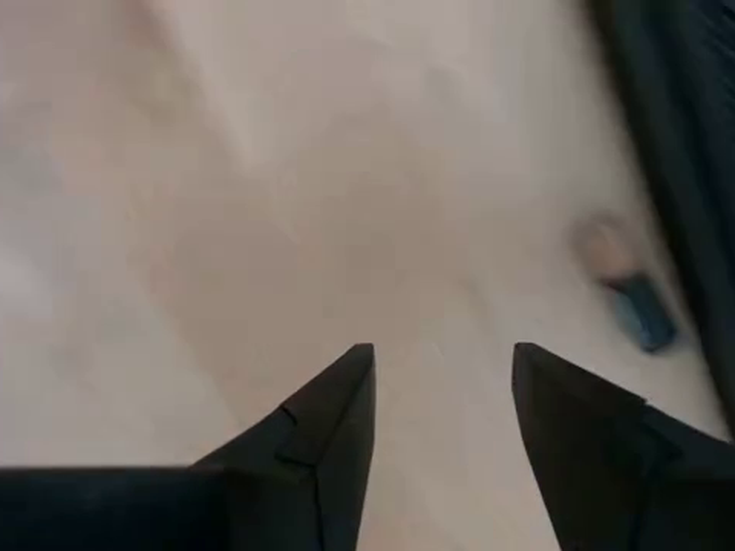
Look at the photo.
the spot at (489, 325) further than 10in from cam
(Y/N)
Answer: N
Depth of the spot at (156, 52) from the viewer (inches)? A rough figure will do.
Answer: Looks like 6in.
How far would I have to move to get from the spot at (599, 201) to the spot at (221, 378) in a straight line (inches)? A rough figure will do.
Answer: Close to 5in.
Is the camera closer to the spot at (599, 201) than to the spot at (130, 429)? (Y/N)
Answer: Y
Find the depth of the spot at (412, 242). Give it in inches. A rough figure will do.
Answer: It's 6in away.
